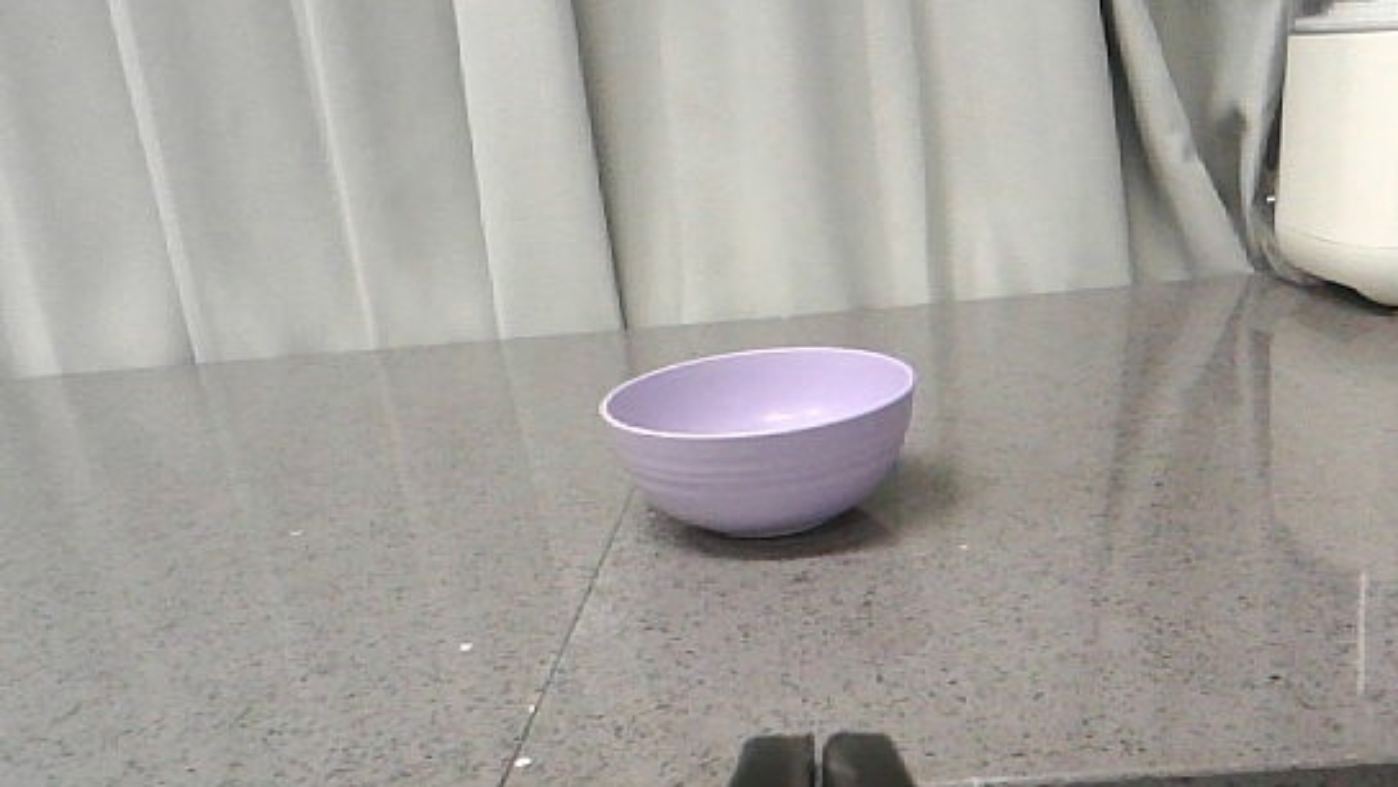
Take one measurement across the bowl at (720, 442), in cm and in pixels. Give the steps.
Physical size ≈ 11.5 cm
Edges: (612, 442), (900, 442)
Apparent size = 900 - 612 = 288 px
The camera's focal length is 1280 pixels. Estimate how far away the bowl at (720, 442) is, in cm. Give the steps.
Distance = focal length × physical size / apparent size = 1280 × 11.5 / 288 = 51.1 cm
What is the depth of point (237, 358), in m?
0.97
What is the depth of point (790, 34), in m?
0.90
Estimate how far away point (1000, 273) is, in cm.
95.4
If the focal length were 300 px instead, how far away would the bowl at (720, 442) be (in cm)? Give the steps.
Distance = focal length × physical size / apparent size = 300 × 11.5 / 288 = 12.0 cm
